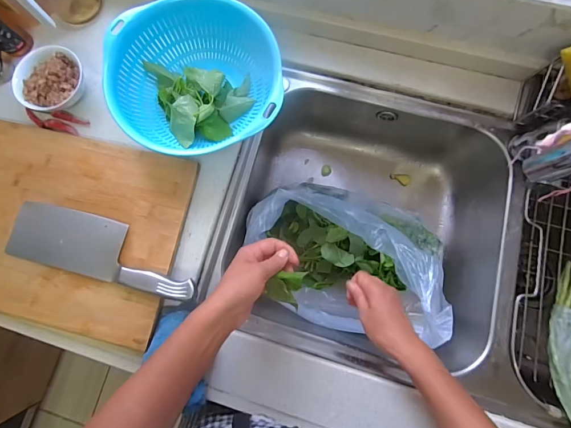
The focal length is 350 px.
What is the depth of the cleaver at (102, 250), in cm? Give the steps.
Edges: (10, 233), (195, 285)
True size ≈ 27.7 cm
Size in the image = √((195 − 10)² + (285 − 233)²) = 192 px
Distance from the camera = focal length × true size / size in the image = 350 × 27.7 / 192 = 50.5 cm
